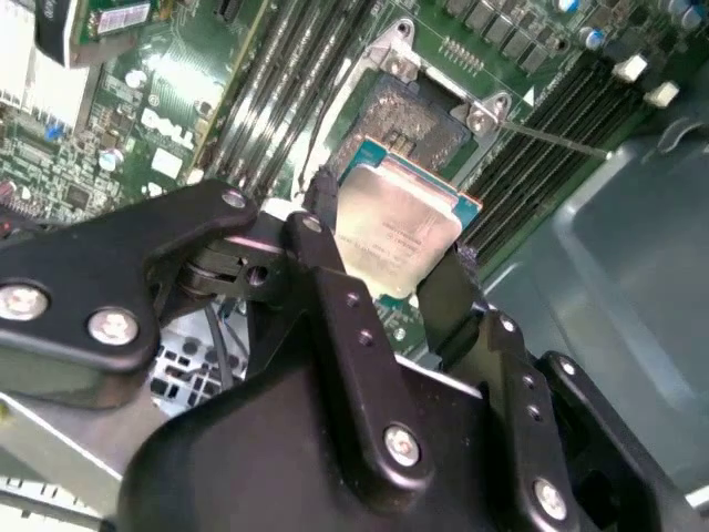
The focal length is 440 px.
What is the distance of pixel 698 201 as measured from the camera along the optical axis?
0.554 ft

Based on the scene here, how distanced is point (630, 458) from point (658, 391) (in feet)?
0.245

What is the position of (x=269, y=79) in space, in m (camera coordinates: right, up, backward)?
(-0.037, 0.083, -0.198)

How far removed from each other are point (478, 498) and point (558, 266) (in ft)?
0.564

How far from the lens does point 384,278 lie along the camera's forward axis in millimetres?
156

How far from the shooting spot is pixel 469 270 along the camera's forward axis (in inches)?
5.61

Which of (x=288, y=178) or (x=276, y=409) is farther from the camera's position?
(x=288, y=178)

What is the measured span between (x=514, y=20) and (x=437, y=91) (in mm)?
41

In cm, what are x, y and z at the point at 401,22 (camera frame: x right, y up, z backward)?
(2.1, 10.2, -18.5)

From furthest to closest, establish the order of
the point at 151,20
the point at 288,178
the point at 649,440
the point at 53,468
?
the point at 288,178
the point at 151,20
the point at 649,440
the point at 53,468

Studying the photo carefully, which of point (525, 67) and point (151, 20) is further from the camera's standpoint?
point (525, 67)

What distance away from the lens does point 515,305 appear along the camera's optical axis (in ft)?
0.759

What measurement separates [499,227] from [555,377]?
0.143m

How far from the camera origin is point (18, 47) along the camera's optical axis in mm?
188

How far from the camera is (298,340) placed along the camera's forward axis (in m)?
0.086

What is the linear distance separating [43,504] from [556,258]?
1.081ft

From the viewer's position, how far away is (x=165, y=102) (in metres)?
0.208

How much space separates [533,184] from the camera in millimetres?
223

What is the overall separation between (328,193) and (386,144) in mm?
92

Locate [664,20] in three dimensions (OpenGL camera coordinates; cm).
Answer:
(13.1, 10.2, -18.3)

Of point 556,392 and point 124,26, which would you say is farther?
point 124,26

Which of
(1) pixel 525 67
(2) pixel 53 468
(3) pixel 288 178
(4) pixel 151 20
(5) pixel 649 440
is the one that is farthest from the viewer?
(3) pixel 288 178

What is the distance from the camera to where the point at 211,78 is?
20.1cm
